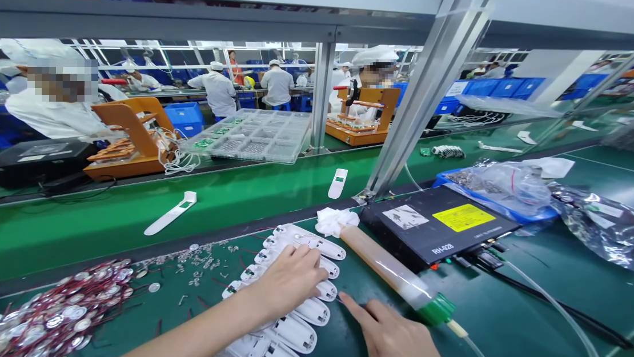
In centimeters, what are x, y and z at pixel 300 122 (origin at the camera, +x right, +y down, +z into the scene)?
(-7.8, -33.1, 76.9)

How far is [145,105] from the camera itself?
0.619 meters

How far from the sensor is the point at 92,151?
547 millimetres

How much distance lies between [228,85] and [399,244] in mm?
3390

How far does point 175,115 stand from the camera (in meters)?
2.202

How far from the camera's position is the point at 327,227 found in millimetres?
384

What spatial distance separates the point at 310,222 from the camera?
413 millimetres

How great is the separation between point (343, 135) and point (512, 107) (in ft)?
3.755

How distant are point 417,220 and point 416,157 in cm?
50.8

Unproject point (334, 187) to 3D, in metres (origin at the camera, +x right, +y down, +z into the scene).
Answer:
(0.048, 0.034, 0.541)

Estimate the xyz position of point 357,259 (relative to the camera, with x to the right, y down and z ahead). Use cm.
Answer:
(7.2, 20.0, 35.5)

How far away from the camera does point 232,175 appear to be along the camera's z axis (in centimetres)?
73.0

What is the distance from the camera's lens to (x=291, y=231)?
375 millimetres

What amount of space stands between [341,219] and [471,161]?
0.683 metres

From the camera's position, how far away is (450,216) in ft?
1.304

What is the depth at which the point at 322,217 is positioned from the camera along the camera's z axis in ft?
1.356

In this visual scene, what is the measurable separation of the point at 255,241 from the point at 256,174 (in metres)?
0.465
